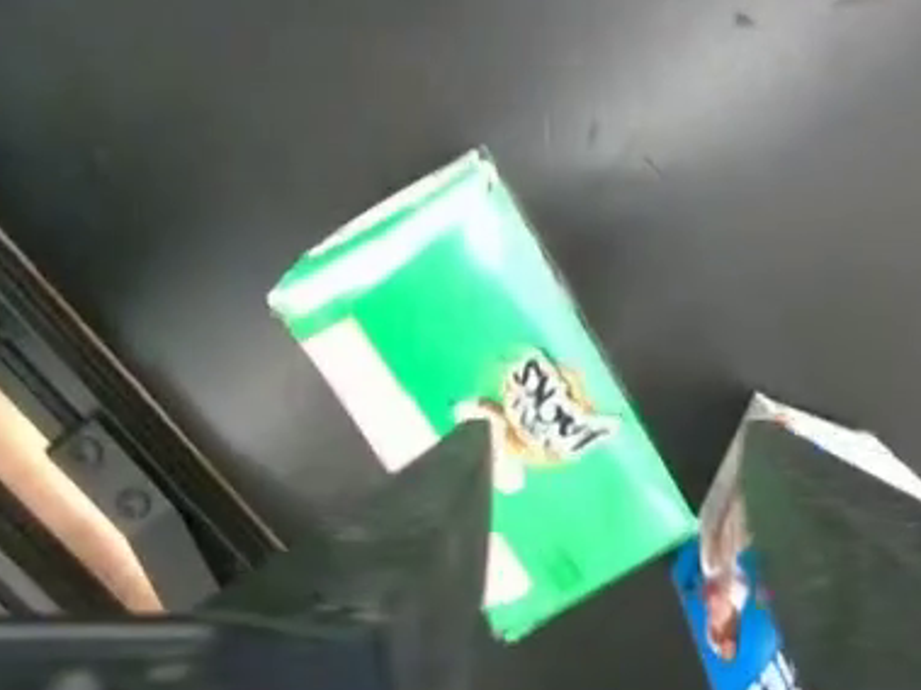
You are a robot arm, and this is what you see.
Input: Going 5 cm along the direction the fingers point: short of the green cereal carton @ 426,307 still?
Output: no
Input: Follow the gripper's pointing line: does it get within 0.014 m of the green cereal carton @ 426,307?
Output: no
